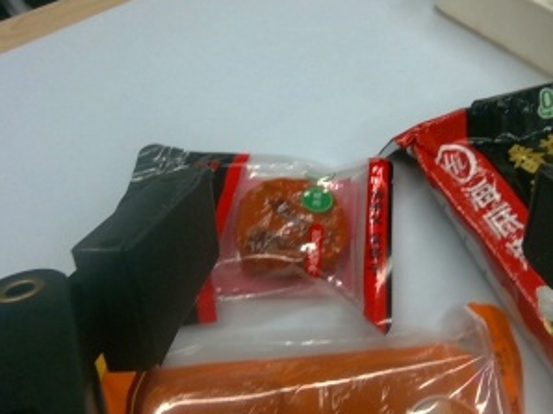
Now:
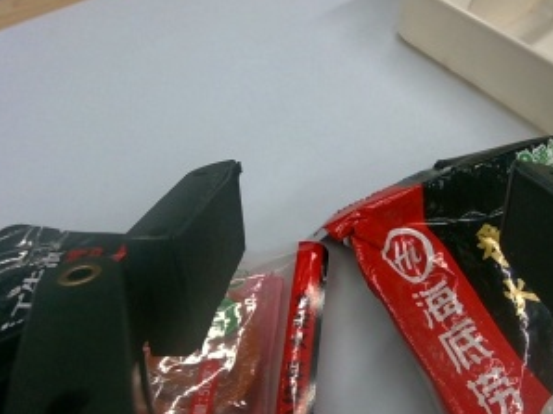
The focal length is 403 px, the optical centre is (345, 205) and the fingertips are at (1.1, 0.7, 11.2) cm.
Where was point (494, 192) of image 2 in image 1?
[522, 119]
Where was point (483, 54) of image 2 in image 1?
[510, 17]
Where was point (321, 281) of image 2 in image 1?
[389, 184]
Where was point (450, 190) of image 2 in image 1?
[486, 118]
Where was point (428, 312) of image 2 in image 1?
[473, 201]
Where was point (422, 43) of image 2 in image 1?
[457, 13]
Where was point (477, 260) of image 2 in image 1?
[510, 168]
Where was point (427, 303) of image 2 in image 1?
[472, 195]
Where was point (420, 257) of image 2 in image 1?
[465, 165]
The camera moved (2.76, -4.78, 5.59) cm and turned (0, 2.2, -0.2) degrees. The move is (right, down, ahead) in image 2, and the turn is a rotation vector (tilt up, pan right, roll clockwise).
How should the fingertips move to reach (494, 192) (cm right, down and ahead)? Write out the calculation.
Same point in image 1: (522, 119)
Lens distortion: small
With the camera's turn undone = (522, 119) rotated by (0, -2.2, 0.2) degrees = (504, 121)
Parallax in y = 121 - 192 = -71 px
Pixels from centre = 121 - 205 = -84 px
Depth = (focal length · move down - pixels from centre · move ahead) / parallax = (403 · (-4.78) - (-84) · 5.59) / (-71) = (-1926.34 - (-469.56)) / (-71) = -1456.78 / (-71) = 20.5 cm
Right of the camera = (x - centre x) · depth / focal length = (494 - 345) · 20.5 / 403 = 7.6 cm
Down from the camera = (y - centre y) · depth / focal length = (192 - 205) · 20.5 / 403 = -0.7 cm
Offset = (right, down, depth) - fingertips = (7.6, -0.7, 20.5) - (1.1, 0.7, 11.2) = (6.5, -1.4, 9.3) cm
Between the fingers? no
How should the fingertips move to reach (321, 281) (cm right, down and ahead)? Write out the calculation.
Same point in image 1: (389, 184)
Lens distortion: small
With the camera's turn undone = (389, 184) rotated by (0, -2.2, 0.2) degrees = (373, 184)
Parallax in y = 184 - 281 = -97 px
Pixels from centre = 184 - 205 = -21 px
Depth = (focal length · move down - pixels from centre · move ahead) / parallax = (403 · (-4.78) - (-21) · 5.59) / (-97) = (-1926.34 - (-117.39)) / (-97) = -1808.95 / (-97) = 18.6 cm
Right of the camera = (x - centre x) · depth / focal length = (321 - 345) · 18.6 / 403 = -1.1 cm
Down from the camera = (y - centre y) · depth / focal length = (281 - 205) · 18.6 / 403 = 3.5 cm
Offset = (right, down, depth) - fingertips = (-1.1, 3.5, 18.6) - (1.1, 0.7, 11.2) = (-2.2, 2.8, 7.4) cm
Between the fingers? no
